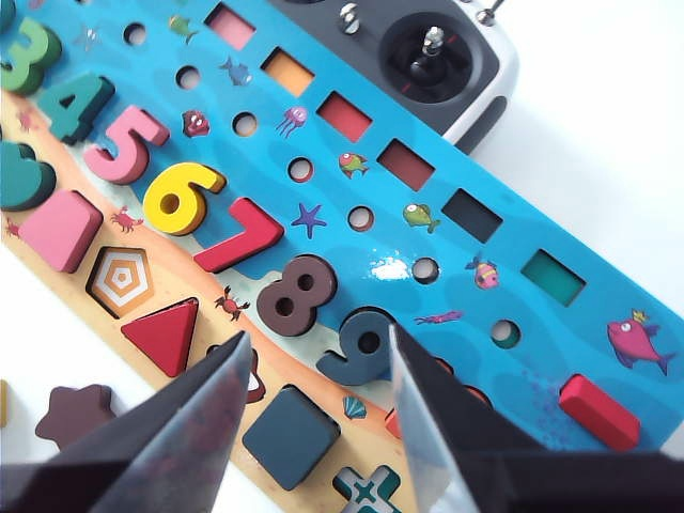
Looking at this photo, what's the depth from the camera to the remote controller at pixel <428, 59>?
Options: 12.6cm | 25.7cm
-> 25.7cm
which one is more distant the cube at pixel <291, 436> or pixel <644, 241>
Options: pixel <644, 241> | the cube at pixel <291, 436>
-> pixel <644, 241>
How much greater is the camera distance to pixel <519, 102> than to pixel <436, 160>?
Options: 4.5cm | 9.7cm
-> 9.7cm
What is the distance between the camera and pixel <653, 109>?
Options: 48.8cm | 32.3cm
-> 32.3cm
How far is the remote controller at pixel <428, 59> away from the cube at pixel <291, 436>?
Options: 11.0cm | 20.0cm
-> 20.0cm
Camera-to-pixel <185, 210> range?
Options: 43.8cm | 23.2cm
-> 23.2cm
